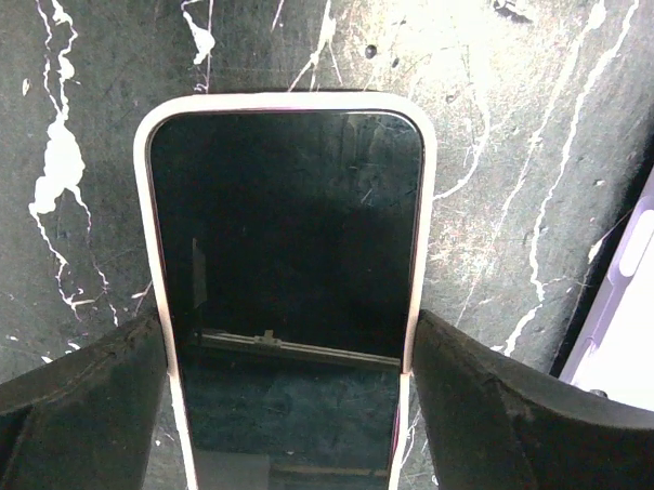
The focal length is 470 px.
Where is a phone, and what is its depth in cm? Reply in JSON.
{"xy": [284, 177], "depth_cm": 12.1}
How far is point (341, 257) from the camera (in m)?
0.130
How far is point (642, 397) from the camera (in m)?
0.164
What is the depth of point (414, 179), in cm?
12.0
